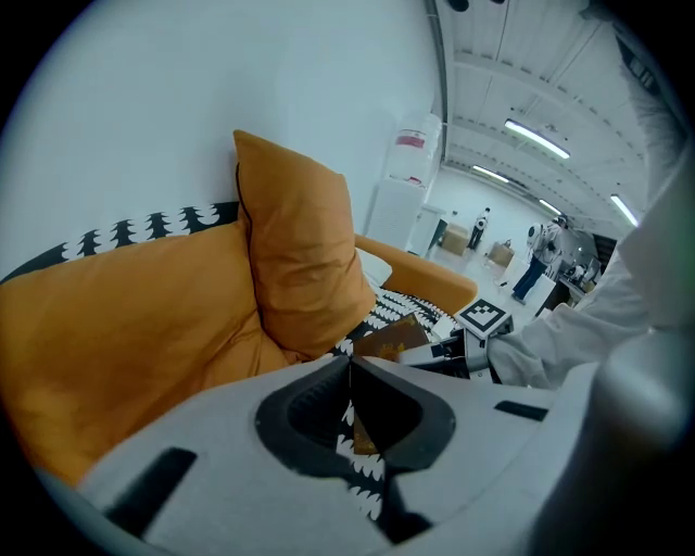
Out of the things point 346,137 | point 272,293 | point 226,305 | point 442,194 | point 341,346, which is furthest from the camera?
point 442,194

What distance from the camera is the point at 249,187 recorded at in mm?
278

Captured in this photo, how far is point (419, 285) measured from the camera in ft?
1.969

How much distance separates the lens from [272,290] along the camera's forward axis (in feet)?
1.044

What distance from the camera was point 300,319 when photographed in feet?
1.088

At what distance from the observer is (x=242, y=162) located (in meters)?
0.262

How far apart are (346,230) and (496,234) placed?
5.960m

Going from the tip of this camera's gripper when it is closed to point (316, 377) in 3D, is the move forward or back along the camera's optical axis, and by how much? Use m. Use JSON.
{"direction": "back", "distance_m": 0.033}

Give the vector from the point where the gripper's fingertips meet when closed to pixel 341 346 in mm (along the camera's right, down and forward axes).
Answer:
(-19, 120, 273)

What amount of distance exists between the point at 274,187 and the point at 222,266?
0.183m

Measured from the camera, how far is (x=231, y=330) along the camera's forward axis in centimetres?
23.1

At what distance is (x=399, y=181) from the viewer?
2.863 feet

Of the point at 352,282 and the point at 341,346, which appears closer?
the point at 341,346

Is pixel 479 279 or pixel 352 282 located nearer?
pixel 352 282

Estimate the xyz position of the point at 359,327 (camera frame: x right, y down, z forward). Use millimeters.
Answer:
(39, 143, 447)

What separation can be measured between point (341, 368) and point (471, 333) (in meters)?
0.207

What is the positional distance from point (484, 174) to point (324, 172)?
588.9 cm

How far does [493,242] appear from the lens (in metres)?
4.096

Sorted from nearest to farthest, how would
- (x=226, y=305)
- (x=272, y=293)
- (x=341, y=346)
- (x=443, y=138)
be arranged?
(x=226, y=305) < (x=272, y=293) < (x=341, y=346) < (x=443, y=138)

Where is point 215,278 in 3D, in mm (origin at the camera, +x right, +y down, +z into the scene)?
(-199, 3, 213)

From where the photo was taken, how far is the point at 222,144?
0.817 feet

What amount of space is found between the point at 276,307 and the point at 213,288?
0.134 metres

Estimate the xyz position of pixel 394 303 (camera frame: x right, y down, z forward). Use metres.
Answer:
(0.179, 0.099, 0.584)

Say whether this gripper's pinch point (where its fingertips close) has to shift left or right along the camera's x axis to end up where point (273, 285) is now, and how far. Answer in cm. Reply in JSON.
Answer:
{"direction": "left", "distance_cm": 15.6}

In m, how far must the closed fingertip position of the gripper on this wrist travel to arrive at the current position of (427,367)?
0.162

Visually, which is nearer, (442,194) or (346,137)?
(346,137)

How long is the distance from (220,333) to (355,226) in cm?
89.7
